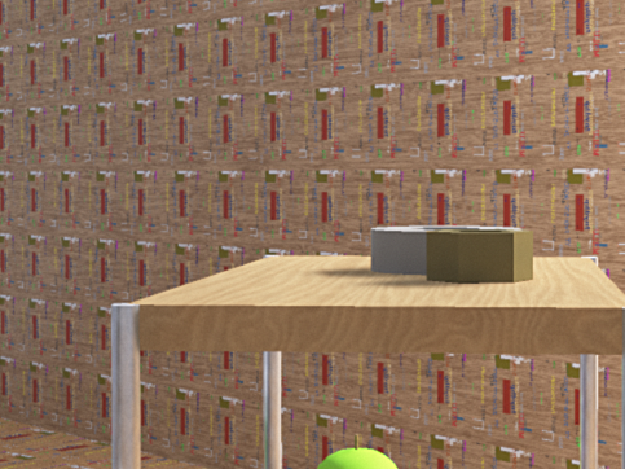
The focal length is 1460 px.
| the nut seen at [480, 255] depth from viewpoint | 583 millimetres |
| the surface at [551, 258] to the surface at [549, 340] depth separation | 280 millimetres |
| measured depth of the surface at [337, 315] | 486 millimetres |
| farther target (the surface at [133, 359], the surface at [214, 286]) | The surface at [214, 286] |
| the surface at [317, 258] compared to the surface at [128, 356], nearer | The surface at [128, 356] |
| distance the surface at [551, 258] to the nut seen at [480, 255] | 184 millimetres |
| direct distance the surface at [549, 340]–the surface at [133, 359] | 138 millimetres |
